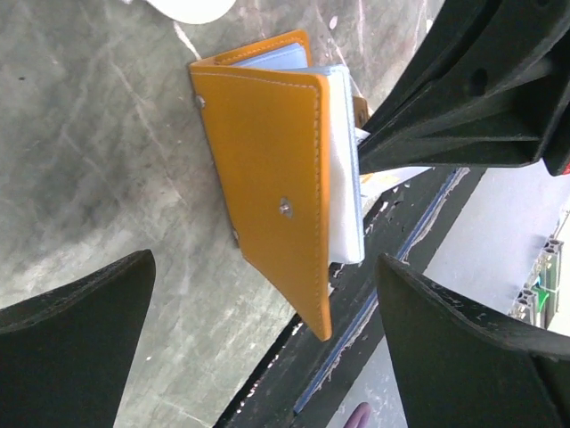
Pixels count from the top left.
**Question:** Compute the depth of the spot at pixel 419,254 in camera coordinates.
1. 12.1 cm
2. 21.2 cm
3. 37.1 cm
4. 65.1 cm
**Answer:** 3.

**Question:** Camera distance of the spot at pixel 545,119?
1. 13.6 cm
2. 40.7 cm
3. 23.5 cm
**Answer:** 1.

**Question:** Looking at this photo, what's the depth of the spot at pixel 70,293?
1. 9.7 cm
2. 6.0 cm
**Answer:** 1.

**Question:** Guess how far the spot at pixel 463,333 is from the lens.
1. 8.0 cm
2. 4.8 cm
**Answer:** 1.

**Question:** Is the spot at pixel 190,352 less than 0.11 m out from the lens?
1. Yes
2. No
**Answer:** 2.

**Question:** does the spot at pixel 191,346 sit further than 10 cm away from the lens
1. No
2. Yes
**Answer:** 2.

